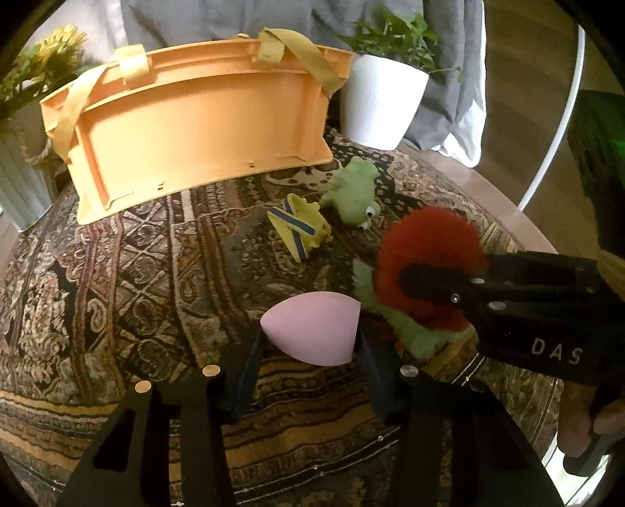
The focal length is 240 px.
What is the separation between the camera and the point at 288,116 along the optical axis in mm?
204

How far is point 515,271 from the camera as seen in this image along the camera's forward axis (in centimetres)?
10.7

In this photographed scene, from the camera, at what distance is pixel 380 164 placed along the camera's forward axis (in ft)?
1.010

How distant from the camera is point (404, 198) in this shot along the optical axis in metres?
0.255

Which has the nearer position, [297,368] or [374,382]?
[374,382]

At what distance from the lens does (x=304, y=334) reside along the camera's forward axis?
107mm

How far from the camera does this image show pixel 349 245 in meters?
0.189

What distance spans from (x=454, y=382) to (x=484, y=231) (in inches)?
8.48

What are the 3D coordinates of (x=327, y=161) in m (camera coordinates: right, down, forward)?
(0.020, -0.117, 0.255)

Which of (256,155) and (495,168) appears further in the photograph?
(495,168)

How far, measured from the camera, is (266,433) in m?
0.095

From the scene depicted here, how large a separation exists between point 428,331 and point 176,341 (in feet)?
0.478

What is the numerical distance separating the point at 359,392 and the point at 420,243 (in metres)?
0.089

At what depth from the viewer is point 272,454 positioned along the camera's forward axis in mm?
88

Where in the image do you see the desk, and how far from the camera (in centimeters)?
[136, 281], 13.8 centimeters

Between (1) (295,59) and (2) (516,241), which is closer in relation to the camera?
(1) (295,59)

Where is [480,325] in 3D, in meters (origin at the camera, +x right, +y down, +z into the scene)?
(0.063, 0.023, 0.071)

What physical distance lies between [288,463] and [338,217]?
18.9cm
